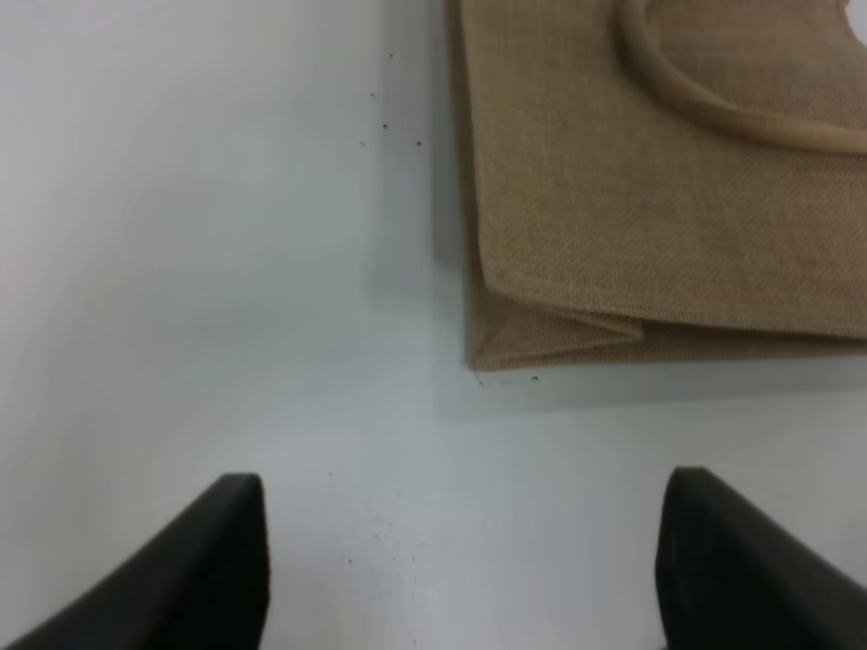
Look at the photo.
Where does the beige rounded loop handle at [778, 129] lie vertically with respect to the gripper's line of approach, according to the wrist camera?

Up: 1.3 cm

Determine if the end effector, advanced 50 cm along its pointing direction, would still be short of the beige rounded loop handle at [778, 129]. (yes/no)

No

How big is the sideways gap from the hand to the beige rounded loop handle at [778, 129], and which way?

Right: 15.0 cm

